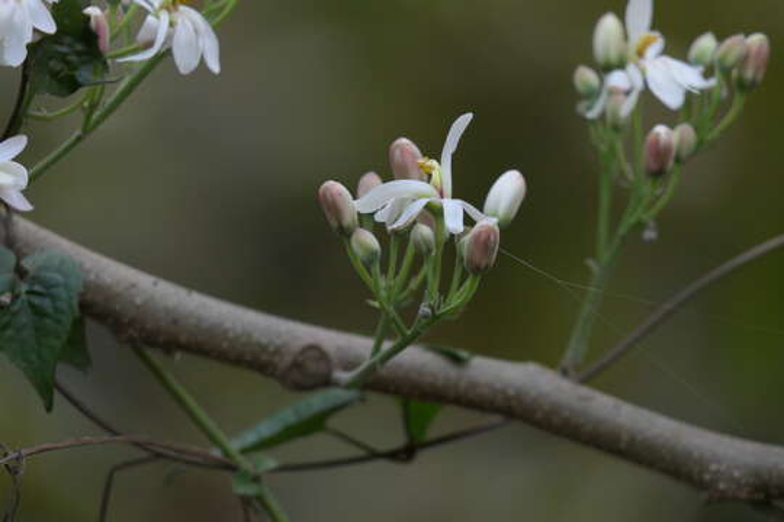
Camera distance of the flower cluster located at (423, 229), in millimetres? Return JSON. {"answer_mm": 269}
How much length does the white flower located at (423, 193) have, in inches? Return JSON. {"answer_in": 1.0}
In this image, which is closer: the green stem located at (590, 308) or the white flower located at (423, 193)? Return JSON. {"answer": "white flower"}
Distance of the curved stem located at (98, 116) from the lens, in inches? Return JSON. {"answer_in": 11.0}
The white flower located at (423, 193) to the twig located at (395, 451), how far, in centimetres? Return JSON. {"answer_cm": 12.0}
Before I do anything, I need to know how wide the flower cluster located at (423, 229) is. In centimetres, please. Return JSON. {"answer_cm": 3.3}
